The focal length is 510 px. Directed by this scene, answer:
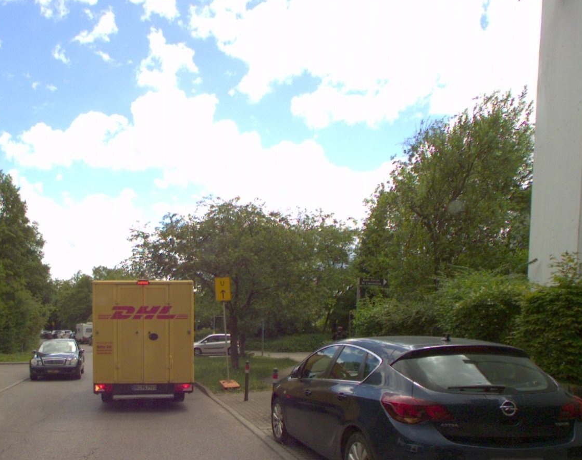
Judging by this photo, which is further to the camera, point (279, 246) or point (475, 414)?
point (279, 246)

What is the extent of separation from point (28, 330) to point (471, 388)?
103ft

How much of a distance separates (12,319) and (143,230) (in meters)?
12.6

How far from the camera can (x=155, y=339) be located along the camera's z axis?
9683 millimetres

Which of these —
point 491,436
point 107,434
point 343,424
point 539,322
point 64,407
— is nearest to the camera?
point 491,436

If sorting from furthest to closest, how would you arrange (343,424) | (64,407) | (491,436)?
(64,407) > (343,424) > (491,436)

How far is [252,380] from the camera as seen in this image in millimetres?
13624

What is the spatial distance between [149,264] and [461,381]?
53.0 feet

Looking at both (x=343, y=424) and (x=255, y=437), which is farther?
(x=255, y=437)

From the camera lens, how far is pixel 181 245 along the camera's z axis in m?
16.1

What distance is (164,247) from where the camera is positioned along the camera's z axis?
16.8 metres

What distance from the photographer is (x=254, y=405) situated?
10.1 meters

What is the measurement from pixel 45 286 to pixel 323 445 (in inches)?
1365

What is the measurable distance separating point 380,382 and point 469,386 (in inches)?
26.3

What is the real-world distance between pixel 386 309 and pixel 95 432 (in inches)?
308

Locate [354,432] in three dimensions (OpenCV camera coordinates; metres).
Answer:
(0.56, 1.75, 4.52)

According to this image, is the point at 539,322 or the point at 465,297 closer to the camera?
the point at 539,322

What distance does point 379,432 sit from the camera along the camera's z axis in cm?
412

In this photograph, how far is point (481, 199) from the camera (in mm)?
16874

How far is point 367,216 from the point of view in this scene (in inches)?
868

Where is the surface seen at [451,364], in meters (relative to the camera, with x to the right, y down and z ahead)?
(1.67, 1.45, 5.92)

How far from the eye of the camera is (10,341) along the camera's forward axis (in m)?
25.5

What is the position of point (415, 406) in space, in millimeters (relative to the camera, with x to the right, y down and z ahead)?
(939, 1356, 4128)
